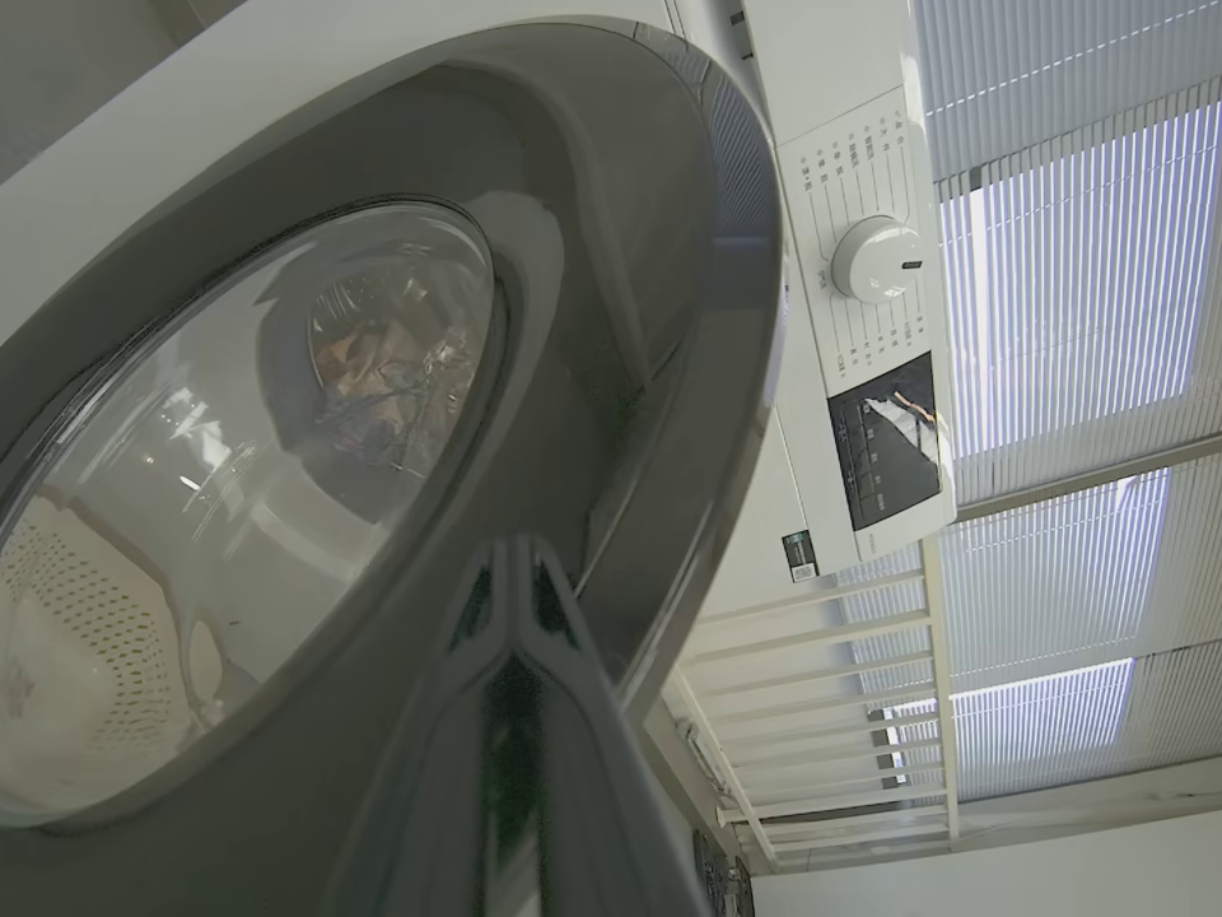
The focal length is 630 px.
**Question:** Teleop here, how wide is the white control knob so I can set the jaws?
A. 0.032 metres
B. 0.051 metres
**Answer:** B

